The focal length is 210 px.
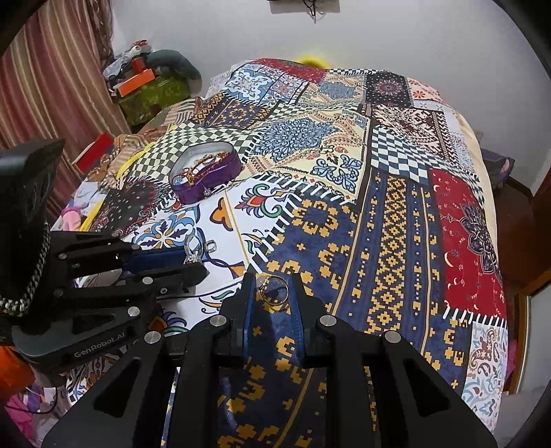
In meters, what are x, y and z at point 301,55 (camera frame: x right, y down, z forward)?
(0.205, -1.087, 1.008)

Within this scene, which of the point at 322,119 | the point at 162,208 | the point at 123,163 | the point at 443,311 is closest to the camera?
the point at 443,311

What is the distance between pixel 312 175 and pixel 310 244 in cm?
8.4

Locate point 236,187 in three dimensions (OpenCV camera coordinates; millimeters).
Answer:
(-34, -42, 218)

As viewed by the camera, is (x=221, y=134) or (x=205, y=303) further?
(x=221, y=134)

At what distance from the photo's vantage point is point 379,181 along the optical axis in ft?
0.71

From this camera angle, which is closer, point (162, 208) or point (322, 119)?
point (162, 208)

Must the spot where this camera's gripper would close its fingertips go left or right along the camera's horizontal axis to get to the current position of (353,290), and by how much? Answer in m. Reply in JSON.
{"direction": "right", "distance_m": 0.060}

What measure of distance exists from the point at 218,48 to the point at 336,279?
1.69 m

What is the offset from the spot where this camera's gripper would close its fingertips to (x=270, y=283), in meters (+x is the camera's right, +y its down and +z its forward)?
(0.000, 0.002, 0.013)

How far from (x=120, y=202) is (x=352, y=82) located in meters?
0.72

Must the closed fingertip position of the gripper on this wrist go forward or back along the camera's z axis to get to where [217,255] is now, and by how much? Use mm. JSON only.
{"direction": "forward", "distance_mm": 37}

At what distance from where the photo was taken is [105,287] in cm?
9.5

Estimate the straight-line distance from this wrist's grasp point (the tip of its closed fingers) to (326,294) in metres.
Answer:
0.04

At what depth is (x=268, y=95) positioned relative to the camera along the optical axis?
48.2cm

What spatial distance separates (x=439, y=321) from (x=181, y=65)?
1827 millimetres

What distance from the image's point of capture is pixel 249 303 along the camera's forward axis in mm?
92

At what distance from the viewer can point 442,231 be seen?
0.528 ft

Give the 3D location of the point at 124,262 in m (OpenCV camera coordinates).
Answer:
(-0.105, 0.025, 0.128)

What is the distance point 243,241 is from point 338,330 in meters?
0.11

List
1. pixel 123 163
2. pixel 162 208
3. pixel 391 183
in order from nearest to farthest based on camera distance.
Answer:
pixel 391 183, pixel 162 208, pixel 123 163

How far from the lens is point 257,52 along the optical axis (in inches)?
42.14

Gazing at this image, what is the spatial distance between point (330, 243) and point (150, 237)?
0.567 feet

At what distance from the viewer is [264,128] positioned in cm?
34.2

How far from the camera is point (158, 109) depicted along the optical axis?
1045 mm

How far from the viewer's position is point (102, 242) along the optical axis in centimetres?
13.3

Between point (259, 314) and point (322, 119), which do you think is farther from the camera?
point (322, 119)
